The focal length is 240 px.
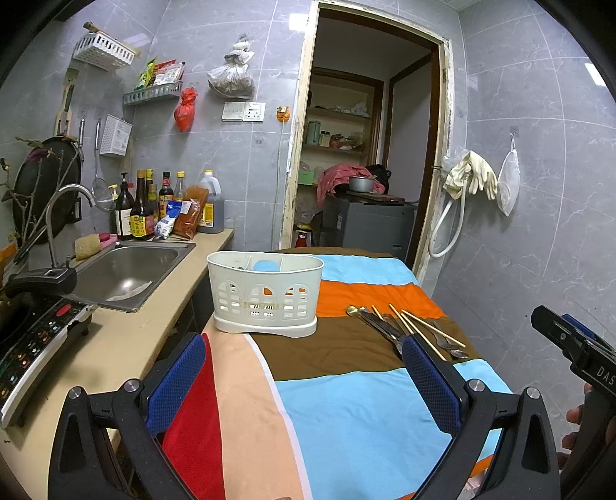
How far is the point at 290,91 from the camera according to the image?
770mm

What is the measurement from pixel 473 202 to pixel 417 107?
38.65 inches

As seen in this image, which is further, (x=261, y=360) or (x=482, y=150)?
(x=482, y=150)

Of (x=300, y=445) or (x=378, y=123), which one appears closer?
(x=300, y=445)

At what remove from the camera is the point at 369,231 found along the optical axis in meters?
1.429

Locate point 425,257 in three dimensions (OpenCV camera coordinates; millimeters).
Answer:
(630, -55, 1123)

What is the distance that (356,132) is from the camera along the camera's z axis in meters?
2.048

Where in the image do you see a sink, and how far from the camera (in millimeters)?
(127,273), 696 millimeters

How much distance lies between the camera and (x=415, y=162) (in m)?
1.440

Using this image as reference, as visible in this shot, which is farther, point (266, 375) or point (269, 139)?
point (269, 139)

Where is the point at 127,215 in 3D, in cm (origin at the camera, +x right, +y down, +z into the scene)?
(-65.9, -19.4, 68.7)

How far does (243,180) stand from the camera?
0.904m

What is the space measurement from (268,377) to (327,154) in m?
2.231

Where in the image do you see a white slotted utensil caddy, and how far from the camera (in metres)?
[266,292], 0.353 metres

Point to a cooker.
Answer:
(34,339)

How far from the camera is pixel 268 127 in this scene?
82.5 centimetres

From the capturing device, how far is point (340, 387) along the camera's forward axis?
0.960 ft

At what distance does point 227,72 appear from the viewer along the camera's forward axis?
634 mm

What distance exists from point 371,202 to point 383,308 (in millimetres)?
1069

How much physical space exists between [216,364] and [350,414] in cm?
20.3
